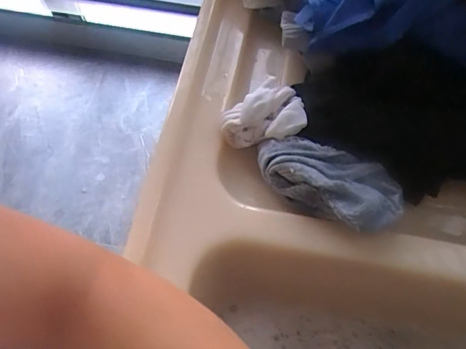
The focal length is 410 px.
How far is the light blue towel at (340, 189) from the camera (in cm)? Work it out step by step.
Edges: (257, 158), (404, 209)
Actual size: about 13.1 cm
Size in the image = sqrt((404 - 257)^2 + (209 - 158)^2) = 156 px
Depth = focal length * actual size / size in the image = 410 * 13.1 / 156 = 34.4 cm
